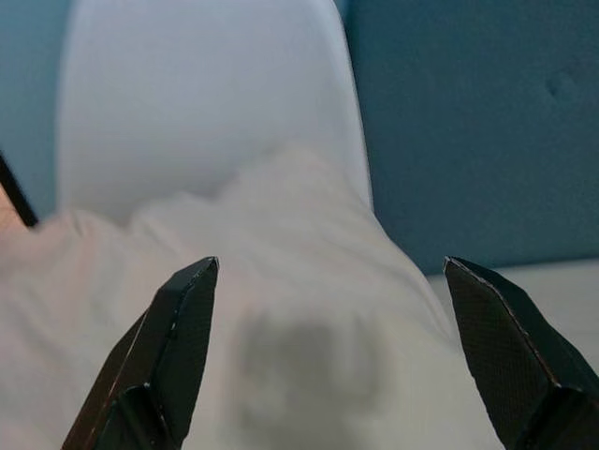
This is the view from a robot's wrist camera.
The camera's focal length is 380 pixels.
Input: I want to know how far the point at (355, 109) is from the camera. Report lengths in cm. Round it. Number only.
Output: 40
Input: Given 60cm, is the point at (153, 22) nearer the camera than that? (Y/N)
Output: Y
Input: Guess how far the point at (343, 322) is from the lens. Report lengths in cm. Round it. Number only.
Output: 29
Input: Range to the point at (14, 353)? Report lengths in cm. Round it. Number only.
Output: 25
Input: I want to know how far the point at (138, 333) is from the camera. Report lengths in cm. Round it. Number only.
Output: 8
